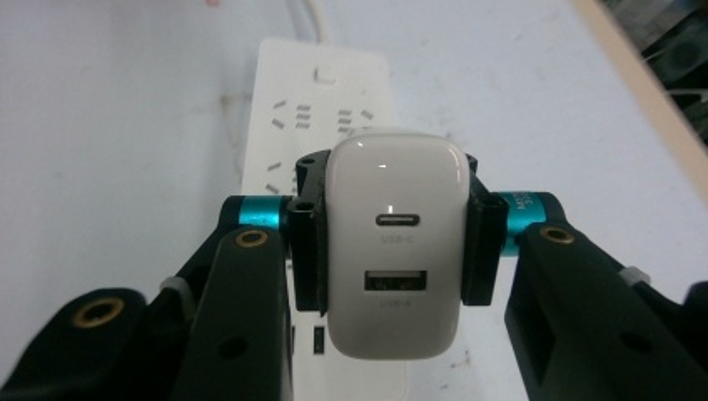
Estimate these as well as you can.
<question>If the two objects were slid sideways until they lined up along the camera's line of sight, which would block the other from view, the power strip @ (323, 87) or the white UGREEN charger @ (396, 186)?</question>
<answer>the white UGREEN charger</answer>
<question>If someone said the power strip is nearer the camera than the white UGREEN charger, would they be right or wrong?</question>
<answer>wrong</answer>
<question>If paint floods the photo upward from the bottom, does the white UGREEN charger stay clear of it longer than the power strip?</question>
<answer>no</answer>
